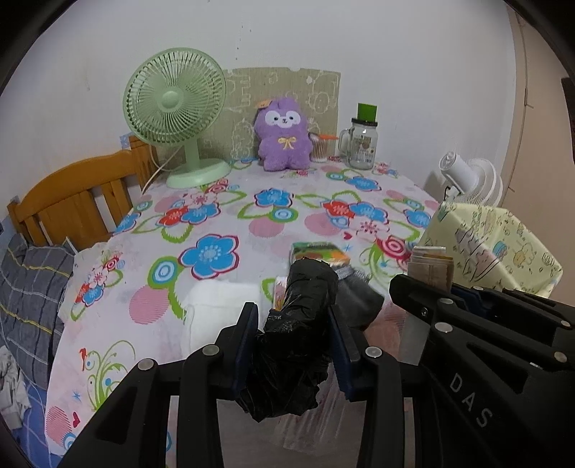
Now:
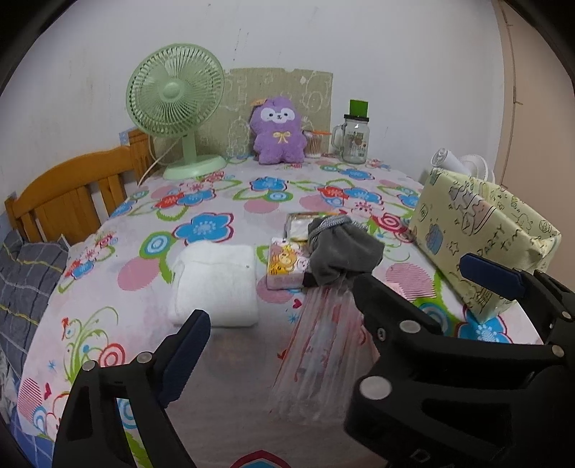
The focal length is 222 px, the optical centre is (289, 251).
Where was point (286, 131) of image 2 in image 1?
[292, 137]
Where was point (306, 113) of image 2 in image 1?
[312, 114]
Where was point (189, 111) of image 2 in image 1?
[190, 120]
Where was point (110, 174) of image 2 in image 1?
[112, 179]
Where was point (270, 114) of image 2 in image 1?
[275, 118]
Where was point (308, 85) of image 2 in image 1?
[314, 85]
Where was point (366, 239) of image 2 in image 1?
[367, 295]
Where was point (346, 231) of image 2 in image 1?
[350, 286]
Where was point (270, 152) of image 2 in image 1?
[275, 158]
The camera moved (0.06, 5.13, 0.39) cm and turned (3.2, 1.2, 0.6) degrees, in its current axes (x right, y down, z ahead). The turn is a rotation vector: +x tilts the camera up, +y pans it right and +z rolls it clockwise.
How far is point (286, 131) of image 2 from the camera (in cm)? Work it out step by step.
Same point in image 1: (292, 137)
Lens distortion: too large to triangulate
Depth by eye ~ 50.5 cm
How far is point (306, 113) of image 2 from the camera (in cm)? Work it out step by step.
Same point in image 1: (312, 114)
Lens distortion: too large to triangulate
Depth by eye ~ 59.1 cm
